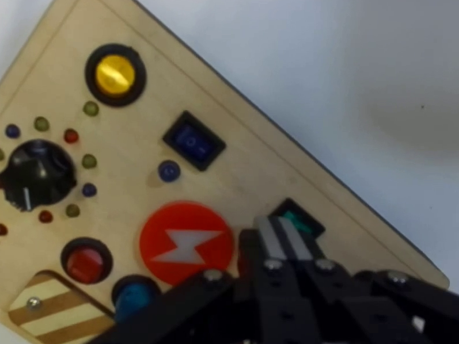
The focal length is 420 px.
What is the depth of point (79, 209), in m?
0.173
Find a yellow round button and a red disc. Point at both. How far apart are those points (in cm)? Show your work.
Yellow round button: pixel (116, 71), depth ≈ 15.3 cm
Red disc: pixel (187, 243), depth ≈ 17.4 cm
Gap across the image ≈ 7.0 cm
Depth gap = 17.4 - 15.3 = 2.1 cm
Distance = √(gap across the image² + depth gap²) = √(7.0² + 2.1²) = 7.3 cm
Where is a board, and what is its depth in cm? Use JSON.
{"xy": [162, 145], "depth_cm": 16.3}
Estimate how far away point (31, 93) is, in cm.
15.9
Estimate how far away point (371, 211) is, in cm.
17.0
